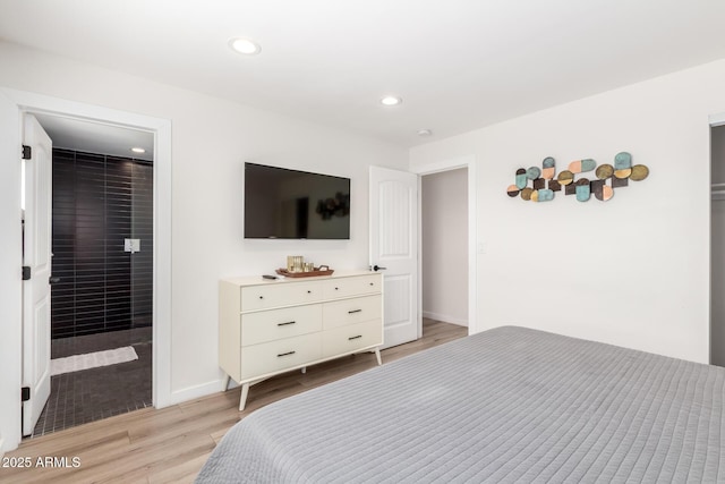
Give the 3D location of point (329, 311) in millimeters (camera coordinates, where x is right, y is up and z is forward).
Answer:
(-286, -591, 2877)

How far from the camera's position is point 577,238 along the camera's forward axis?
2.74 m

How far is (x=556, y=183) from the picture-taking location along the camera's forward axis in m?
2.85

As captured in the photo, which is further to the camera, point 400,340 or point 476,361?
point 400,340

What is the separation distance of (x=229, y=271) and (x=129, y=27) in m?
1.69

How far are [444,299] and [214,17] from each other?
14.4ft

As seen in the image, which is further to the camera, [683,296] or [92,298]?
[92,298]

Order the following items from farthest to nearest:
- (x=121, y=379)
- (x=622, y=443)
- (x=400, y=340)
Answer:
1. (x=400, y=340)
2. (x=121, y=379)
3. (x=622, y=443)

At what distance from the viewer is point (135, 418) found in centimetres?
226

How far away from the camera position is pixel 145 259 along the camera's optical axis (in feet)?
14.6

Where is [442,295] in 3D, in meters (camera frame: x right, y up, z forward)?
(1.21, -0.81, 5.09)

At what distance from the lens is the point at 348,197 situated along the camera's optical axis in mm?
3498

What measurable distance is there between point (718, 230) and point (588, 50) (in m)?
1.75

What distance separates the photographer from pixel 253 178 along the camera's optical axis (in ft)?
9.18

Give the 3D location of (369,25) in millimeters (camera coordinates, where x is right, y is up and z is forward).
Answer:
(39, 1142, 1776)

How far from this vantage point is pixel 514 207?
10.3 ft

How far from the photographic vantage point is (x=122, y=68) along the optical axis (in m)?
2.23

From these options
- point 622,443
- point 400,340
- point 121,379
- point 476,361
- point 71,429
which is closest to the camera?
point 622,443

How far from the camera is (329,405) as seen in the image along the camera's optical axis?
1.13 m

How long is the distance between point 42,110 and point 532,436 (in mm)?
2978

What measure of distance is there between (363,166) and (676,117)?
254 cm

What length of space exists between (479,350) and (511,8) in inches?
66.6
